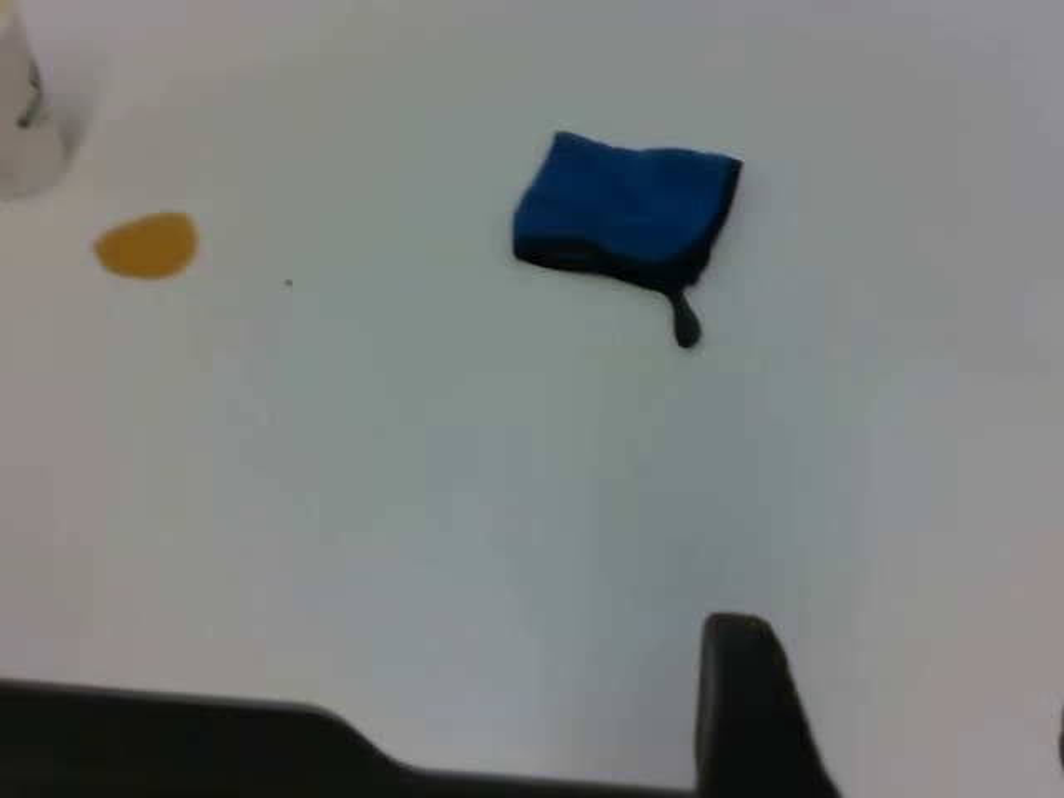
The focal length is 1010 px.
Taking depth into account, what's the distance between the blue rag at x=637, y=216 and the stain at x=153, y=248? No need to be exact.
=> ~29 centimeters
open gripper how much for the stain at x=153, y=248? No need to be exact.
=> ~6 centimeters
